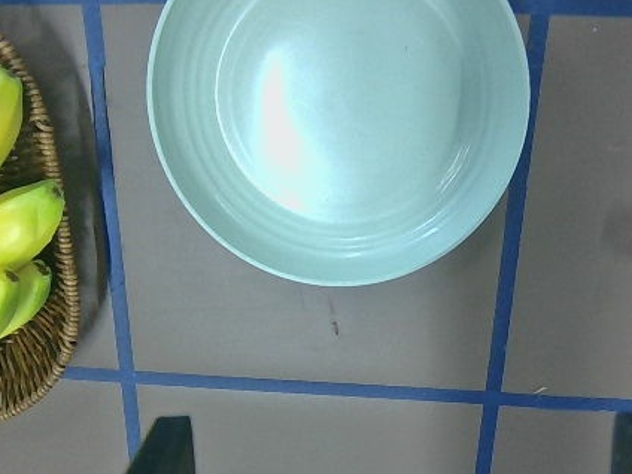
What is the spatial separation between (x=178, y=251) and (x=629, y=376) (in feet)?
0.95

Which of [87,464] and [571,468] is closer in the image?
[571,468]

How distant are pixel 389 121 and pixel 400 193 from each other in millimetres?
40

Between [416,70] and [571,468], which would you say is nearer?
[416,70]

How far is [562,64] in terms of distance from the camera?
364mm

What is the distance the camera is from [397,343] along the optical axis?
0.43 m

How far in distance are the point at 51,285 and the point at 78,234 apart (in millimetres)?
36

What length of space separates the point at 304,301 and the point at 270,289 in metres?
0.02

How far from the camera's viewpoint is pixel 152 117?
0.37 m

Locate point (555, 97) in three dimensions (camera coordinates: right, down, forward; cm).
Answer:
(12.8, -7.5, 37.0)

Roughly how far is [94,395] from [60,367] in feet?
0.20

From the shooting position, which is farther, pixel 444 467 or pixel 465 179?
pixel 444 467

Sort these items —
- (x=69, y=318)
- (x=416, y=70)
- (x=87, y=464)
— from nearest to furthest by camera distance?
(x=416, y=70) < (x=69, y=318) < (x=87, y=464)

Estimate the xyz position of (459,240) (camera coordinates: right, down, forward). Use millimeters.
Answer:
(77, 2, 372)

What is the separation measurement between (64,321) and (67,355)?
0.02 metres

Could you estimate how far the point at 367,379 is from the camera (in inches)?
17.39

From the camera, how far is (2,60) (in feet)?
1.19

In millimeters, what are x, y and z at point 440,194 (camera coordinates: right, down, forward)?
(69, -23, 383)

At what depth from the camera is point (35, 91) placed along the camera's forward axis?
36.4 cm

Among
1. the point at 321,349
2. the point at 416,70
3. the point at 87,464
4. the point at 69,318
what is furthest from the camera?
the point at 87,464

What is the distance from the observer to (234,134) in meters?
0.39

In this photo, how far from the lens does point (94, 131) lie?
1.334 feet

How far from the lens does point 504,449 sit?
0.45m
